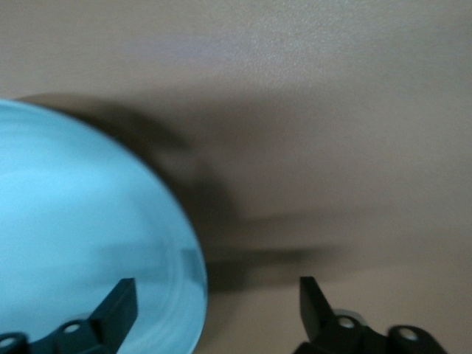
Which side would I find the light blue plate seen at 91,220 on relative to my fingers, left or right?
left
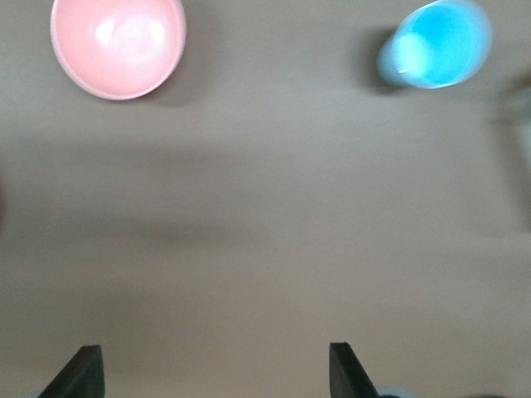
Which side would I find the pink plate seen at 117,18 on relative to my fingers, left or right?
left
